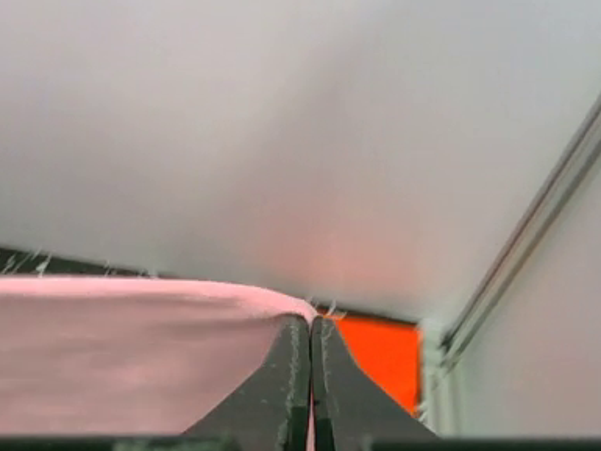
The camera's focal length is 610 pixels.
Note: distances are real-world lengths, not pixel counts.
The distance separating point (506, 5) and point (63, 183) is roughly 51.0 centimeters.
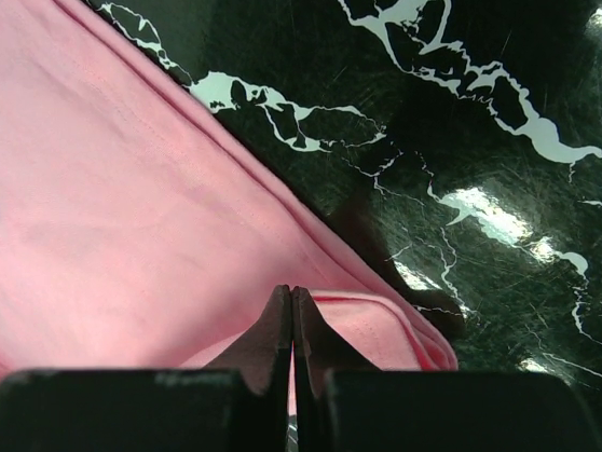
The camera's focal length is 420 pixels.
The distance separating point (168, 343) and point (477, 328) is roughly 21.0 centimeters.
